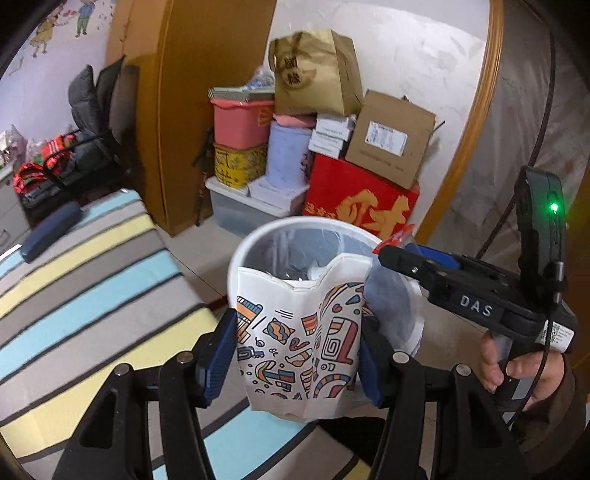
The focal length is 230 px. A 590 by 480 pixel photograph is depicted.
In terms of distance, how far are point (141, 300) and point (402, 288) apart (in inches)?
12.62

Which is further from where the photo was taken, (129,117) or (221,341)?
(129,117)

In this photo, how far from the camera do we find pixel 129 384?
0.054m

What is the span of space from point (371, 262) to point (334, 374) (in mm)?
56

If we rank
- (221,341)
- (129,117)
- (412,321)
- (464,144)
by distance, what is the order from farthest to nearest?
(129,117), (464,144), (412,321), (221,341)

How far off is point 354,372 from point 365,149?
2.325 feet

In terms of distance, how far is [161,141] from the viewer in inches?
25.64

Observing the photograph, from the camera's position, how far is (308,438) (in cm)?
13.6

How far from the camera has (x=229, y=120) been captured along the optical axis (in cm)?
72.2

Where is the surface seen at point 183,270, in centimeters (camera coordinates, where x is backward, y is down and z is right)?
(-86.0, 6.7, -44.4)

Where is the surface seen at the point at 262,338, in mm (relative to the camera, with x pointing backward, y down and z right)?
(-101, 40, -14)

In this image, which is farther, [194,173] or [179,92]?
[194,173]

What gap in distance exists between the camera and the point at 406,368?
0.066m

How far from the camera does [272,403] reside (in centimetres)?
9.6

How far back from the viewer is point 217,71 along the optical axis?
0.638 m

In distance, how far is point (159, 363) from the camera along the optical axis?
0.158 metres

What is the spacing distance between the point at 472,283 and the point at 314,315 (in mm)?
91
